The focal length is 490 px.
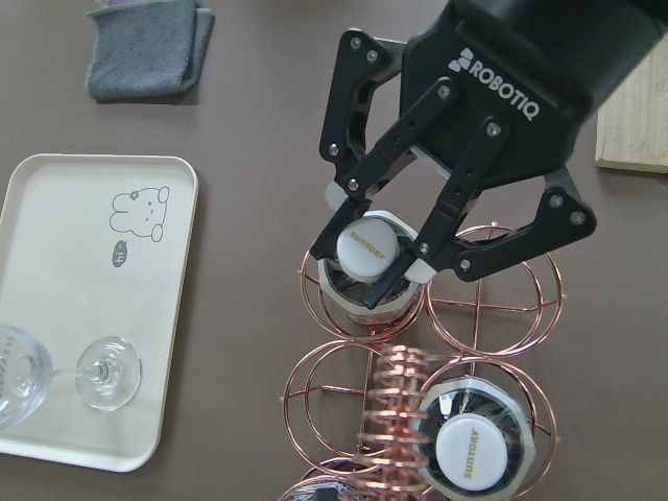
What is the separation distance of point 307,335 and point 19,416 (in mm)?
227

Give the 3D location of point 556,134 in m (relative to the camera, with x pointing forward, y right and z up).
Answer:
(0.177, 0.081, 0.044)

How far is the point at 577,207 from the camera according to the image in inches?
7.19

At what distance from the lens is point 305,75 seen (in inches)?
19.85

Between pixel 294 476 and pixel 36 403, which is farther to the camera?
pixel 294 476

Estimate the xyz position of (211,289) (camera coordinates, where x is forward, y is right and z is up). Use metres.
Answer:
(0.472, -0.120, -0.035)

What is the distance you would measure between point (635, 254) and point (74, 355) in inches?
20.76

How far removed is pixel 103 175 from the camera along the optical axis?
0.519 meters

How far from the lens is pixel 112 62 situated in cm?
53.9

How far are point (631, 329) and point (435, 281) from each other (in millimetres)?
163

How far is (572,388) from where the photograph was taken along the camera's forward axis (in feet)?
1.308

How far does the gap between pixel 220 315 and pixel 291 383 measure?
0.310 feet

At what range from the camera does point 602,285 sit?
41.1 cm

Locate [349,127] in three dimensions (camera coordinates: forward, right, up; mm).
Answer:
(222, 7, 57)

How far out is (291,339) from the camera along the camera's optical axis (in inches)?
17.63

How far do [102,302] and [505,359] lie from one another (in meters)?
0.387

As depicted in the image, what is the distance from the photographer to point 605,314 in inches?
15.99

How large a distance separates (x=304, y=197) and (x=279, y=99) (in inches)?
4.41

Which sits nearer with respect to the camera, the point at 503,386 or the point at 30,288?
the point at 503,386

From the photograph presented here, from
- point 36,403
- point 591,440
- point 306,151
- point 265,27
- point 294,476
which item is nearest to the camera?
point 36,403

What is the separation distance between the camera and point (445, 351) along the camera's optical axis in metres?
0.422

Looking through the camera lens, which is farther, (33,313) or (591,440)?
(33,313)

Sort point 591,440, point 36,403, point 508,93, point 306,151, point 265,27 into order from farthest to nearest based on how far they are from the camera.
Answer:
1. point 265,27
2. point 306,151
3. point 591,440
4. point 36,403
5. point 508,93
